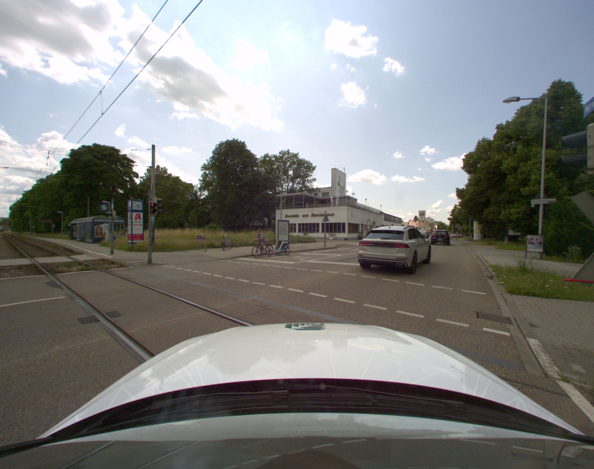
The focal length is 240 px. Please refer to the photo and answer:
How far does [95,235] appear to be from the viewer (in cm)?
2625

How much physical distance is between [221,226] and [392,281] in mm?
46103

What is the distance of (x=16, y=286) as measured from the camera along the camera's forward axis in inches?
271

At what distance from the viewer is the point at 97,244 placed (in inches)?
960

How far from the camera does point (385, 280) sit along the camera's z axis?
24.1ft

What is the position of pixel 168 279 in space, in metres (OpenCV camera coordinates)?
(-4.20, 1.44, 8.04)

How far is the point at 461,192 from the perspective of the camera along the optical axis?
1141 inches

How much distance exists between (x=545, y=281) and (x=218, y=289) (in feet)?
29.0

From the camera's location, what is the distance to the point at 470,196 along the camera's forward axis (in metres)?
27.1

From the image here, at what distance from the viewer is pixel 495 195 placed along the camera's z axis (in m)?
25.8

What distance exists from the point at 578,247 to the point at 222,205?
1770 inches

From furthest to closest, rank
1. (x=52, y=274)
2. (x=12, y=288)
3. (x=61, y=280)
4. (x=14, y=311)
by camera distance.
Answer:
(x=52, y=274), (x=61, y=280), (x=12, y=288), (x=14, y=311)

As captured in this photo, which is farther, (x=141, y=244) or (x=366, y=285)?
(x=141, y=244)

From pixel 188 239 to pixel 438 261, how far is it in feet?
58.6

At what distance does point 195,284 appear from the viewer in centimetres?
710

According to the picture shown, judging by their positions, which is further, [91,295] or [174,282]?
[174,282]

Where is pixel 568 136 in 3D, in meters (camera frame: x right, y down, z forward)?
(3.63, -1.29, 3.15)

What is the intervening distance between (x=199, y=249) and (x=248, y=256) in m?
5.05

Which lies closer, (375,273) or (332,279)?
(332,279)

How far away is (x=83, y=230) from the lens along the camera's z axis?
27.7 m

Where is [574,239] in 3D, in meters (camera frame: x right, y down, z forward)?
(13.07, 0.24, 11.17)

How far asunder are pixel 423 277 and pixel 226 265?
8064 mm

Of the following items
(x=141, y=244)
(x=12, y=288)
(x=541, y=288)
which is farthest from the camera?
(x=141, y=244)
